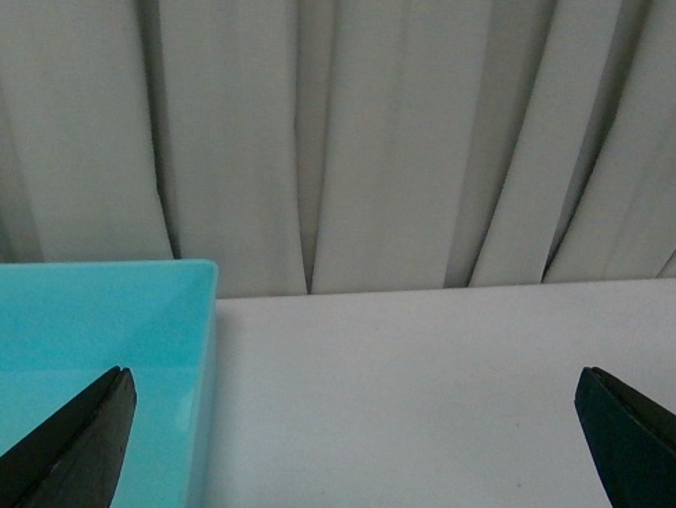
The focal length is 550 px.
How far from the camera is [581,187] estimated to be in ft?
1.78

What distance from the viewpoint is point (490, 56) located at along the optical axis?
1.475ft

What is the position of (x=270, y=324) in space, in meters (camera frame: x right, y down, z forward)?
(-0.063, 0.065, 0.508)

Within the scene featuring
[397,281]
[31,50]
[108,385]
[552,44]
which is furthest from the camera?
[397,281]

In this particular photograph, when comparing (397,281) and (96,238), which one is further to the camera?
(397,281)

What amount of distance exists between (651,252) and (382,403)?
34.3 cm

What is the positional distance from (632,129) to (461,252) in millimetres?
183

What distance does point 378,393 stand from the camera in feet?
1.46

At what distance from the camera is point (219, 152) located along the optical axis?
0.44 m

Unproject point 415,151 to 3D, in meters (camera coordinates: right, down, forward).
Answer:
(0.064, -0.086, 0.470)

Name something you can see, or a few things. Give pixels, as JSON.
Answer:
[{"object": "smooth teal plastic bin", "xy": [35, 316]}]

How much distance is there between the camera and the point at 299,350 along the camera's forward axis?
0.48 meters

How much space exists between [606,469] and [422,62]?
0.38m

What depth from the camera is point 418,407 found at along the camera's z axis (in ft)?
1.43

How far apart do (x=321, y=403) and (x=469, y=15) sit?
311 mm

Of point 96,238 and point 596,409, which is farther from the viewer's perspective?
point 96,238

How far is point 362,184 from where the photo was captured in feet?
1.58

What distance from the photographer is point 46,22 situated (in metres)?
0.37
